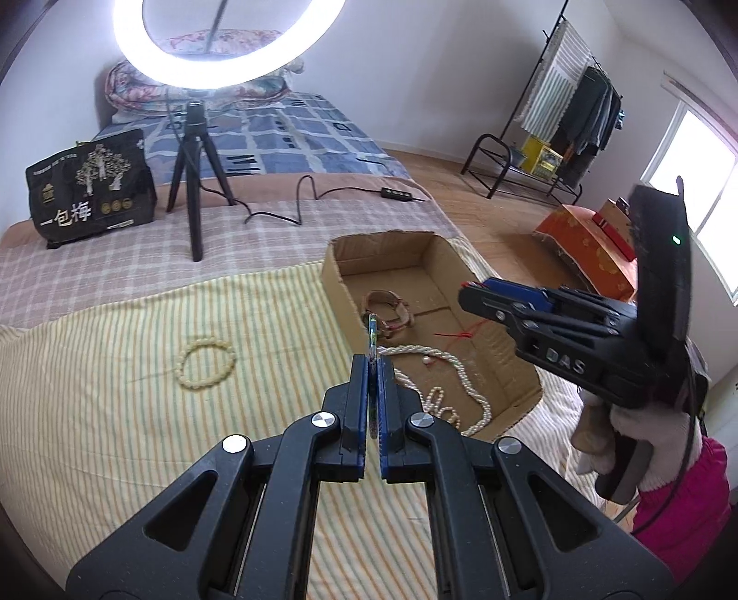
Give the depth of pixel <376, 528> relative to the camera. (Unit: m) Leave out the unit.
0.179
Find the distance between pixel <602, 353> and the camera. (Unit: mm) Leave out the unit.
91
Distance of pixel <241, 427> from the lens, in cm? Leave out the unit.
20.7
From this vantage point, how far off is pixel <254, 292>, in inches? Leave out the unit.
11.8
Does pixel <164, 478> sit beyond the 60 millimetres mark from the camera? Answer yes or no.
Yes
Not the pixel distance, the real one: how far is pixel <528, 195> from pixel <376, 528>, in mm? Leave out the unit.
2567
